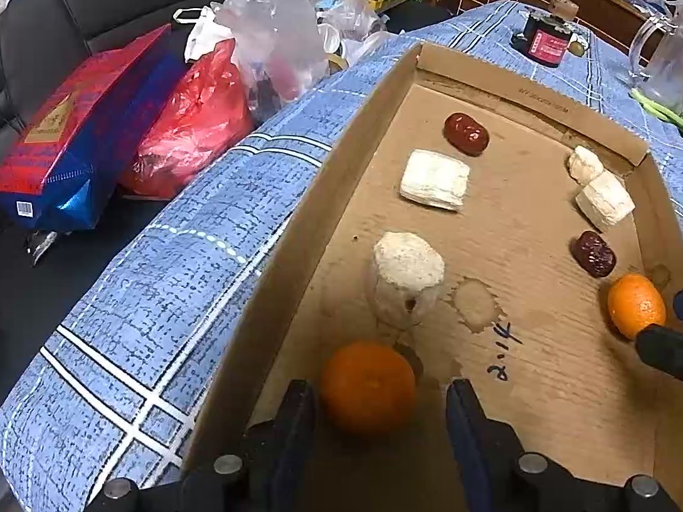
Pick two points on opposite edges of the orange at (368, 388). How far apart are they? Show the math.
Actual size ≈ 3.3 cm
Opposite edges: (368, 340), (368, 437)
Size in the image = 437 - 340 = 97 px
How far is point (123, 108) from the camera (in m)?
0.42
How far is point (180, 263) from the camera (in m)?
0.15
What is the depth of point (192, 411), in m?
0.12
